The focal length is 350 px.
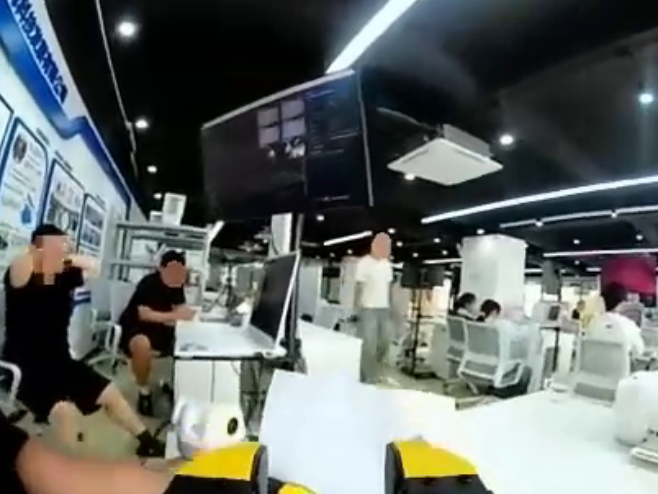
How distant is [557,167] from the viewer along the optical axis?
3.456 metres

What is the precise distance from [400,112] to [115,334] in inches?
123.75

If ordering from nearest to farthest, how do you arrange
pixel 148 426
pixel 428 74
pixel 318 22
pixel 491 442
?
1. pixel 491 442
2. pixel 148 426
3. pixel 318 22
4. pixel 428 74

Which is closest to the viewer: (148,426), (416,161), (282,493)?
(282,493)

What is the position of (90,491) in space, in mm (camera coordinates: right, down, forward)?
(-291, 283, 260)

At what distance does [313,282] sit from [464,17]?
10.483 ft

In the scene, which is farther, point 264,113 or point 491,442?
point 264,113

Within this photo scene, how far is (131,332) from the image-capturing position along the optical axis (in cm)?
219.5

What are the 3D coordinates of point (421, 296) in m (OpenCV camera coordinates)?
(1.409, 0.741, 5.078)

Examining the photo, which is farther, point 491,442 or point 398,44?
point 398,44

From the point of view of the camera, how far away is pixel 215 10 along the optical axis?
1977 mm

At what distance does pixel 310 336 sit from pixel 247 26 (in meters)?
2.353

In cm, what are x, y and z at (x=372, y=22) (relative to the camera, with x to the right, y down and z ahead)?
(24.6, -130.0, 166.0)

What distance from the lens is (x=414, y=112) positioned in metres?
3.106

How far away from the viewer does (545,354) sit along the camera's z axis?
3.093 meters

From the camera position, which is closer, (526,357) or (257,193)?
(257,193)

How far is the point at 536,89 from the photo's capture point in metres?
2.357

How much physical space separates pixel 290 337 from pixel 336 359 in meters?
1.245

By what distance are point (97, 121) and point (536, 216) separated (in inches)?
242.87

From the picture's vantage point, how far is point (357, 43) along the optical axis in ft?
6.143

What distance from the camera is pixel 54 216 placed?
7.002 feet

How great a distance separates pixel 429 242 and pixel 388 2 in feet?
14.746

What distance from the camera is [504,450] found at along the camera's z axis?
0.532 meters
